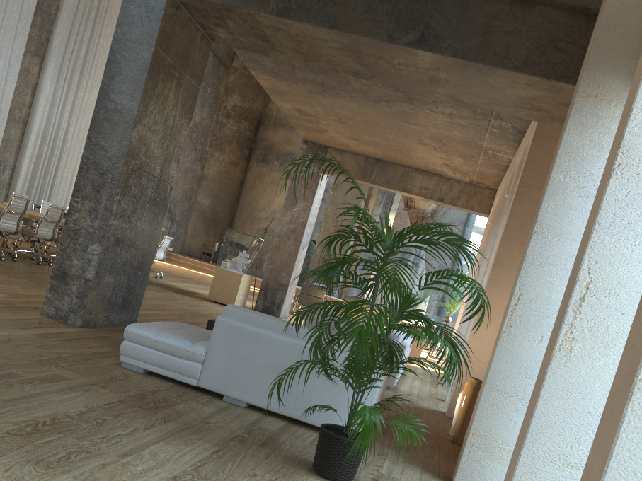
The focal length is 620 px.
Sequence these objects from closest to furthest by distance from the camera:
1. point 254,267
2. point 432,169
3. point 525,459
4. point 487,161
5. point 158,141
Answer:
point 525,459 < point 158,141 < point 487,161 < point 432,169 < point 254,267

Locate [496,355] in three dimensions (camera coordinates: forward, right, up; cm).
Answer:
(414, 119, -78)

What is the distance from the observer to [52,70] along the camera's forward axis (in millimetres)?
17676

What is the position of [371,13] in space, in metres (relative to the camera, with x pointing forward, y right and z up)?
(5.79, 0.44, 1.97)

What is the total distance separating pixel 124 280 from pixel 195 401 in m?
2.56

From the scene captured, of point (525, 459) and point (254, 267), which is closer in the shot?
point (525, 459)

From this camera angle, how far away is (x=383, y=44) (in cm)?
582

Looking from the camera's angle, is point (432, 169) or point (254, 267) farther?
point (254, 267)

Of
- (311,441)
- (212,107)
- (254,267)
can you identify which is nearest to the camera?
(311,441)

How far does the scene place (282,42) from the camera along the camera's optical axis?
6.56m

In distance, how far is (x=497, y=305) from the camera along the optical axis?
697cm

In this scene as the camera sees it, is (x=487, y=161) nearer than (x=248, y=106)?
Yes

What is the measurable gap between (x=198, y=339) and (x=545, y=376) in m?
3.30

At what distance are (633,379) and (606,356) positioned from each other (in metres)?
0.98

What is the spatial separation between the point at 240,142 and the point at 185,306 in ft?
65.2

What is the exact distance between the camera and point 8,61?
1610 centimetres

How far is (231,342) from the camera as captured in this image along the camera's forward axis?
4.71 meters

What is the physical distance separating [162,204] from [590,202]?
4.55 metres

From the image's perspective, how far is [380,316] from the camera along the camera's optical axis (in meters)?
3.25

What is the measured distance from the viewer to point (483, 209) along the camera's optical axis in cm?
1296

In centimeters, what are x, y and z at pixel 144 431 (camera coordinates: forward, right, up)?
(343, -100, -108)

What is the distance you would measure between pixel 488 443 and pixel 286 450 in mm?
1387

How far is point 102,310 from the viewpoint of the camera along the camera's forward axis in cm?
630
